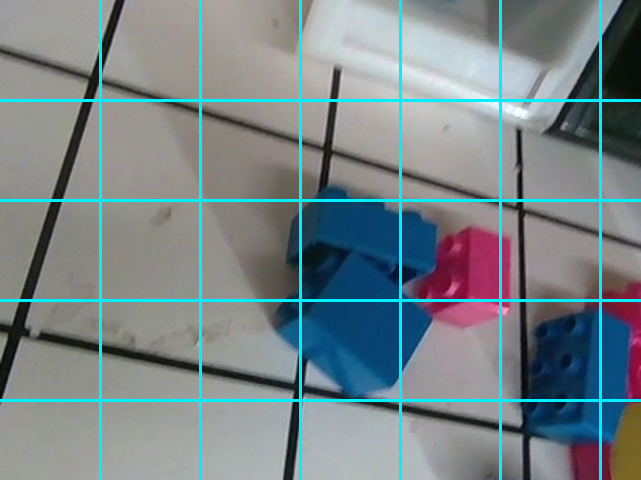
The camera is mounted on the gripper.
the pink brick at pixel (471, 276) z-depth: 24.1 cm
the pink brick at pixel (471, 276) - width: 3.1 cm
